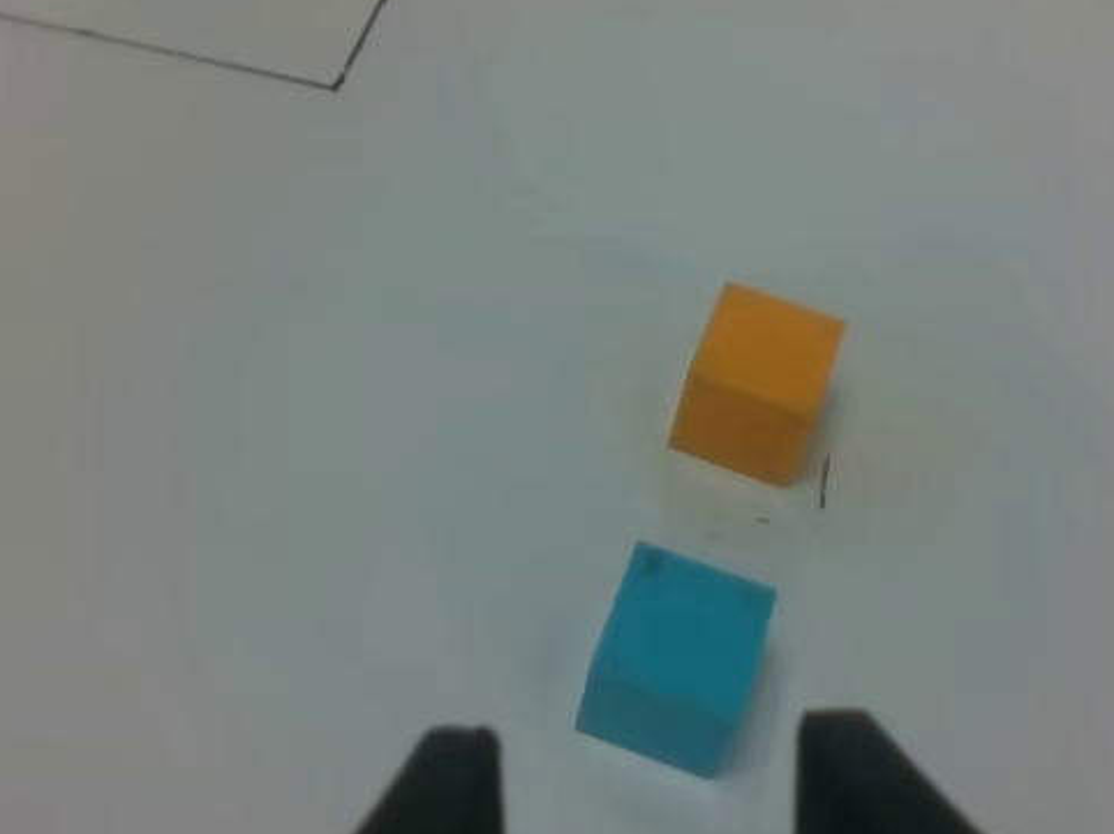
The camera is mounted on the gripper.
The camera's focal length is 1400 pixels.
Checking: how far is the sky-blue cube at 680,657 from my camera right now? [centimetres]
Approximately 36.0 centimetres.
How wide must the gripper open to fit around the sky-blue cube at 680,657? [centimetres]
Approximately 4.1 centimetres.
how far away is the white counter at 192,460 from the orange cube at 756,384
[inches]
Approximately 6.7 inches.
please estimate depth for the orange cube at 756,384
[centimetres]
Approximately 41.8 centimetres.
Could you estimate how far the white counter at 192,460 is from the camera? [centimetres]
Approximately 42.2 centimetres.
